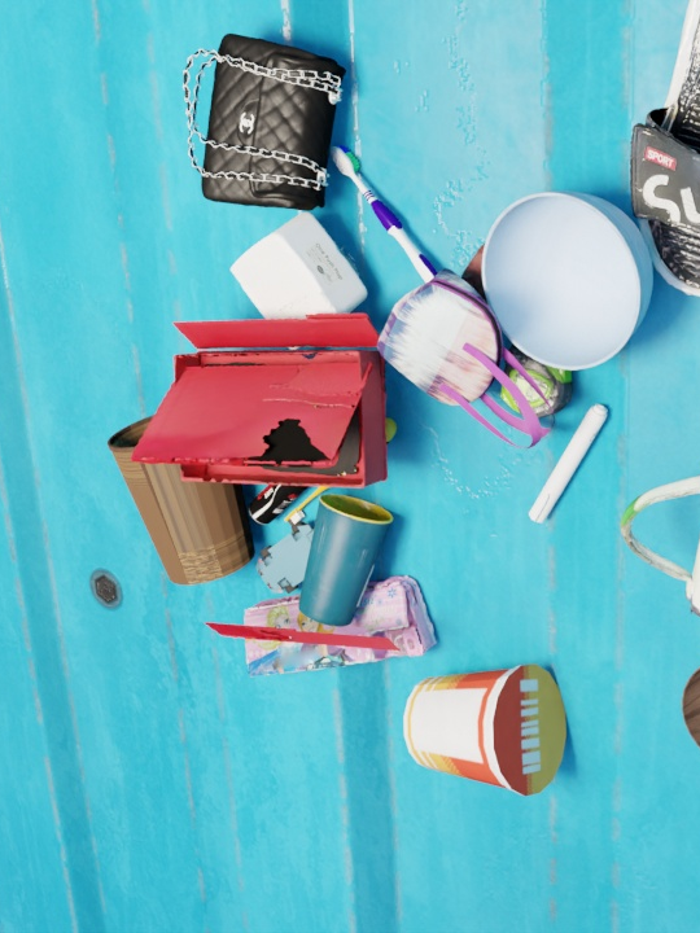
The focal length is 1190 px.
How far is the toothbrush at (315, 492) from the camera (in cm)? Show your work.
Opposite edges: (286, 522), (394, 422)
Real size parallel to the image plane ≈ 15.3 cm
Size in pixels = sqrt((394 - 286)^2 + (522 - 422)^2) = 147 px
Depth = focal length * real size / size in pixels = 1190 * 15.3 / 147 = 123.9 cm
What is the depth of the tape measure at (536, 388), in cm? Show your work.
Opposite edges: (500, 362), (571, 394)
Real size parallel to the image plane ≈ 7.0 cm
Size in pixels = sqrt((571 - 500)^2 + (394 - 362)^2) = 78 px
Depth = focal length * real size / size in pixels = 1190 * 7.0 / 78 = 106.8 cm
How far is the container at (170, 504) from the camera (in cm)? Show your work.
Opposite edges: (144, 417), (219, 578)
Real size parallel to the image plane ≈ 19.3 cm
Size in pixels = sqrt((219 - 144)^2 + (578 - 417)^2) = 178 px
Depth = focal length * real size / size in pixels = 1190 * 19.3 / 178 = 129.0 cm
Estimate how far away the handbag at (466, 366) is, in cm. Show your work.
Opposite edges: (391, 308), (547, 433)
Real size parallel to the image plane ≈ 17.8 cm
Size in pixels = sqrt((547 - 391)^2 + (433 - 308)^2) = 200 px
Depth = focal length * real size / size in pixels = 1190 * 17.8 / 200 = 105.9 cm
